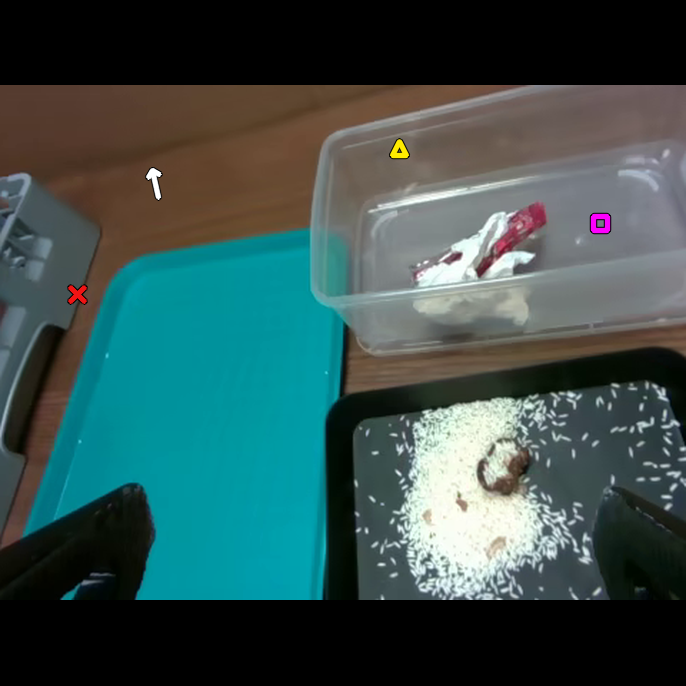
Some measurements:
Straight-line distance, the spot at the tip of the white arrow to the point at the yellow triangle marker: 0.418 meters.
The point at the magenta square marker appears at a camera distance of 0.412 meters.
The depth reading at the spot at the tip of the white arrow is 0.684 meters.
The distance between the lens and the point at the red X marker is 0.608 meters.
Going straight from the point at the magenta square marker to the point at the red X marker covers 0.609 meters.
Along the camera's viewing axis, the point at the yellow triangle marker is 0.435 meters out.
